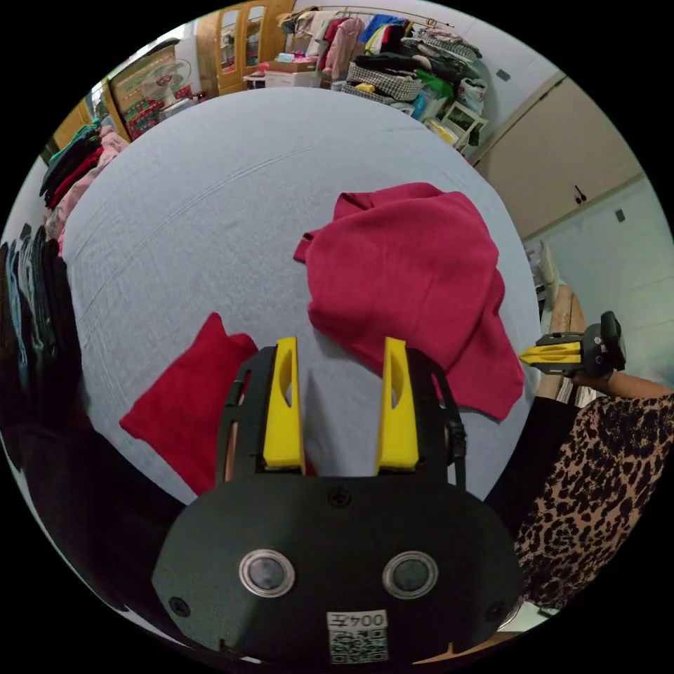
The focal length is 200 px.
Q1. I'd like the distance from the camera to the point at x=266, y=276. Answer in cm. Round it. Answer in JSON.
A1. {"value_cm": 18}

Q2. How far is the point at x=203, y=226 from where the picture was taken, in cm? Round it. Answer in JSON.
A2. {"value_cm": 18}

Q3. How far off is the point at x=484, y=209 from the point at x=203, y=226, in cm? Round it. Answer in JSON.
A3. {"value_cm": 47}

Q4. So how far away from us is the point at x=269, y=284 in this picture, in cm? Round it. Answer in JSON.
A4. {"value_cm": 18}

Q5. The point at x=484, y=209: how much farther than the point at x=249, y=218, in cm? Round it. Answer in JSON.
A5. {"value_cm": 8}

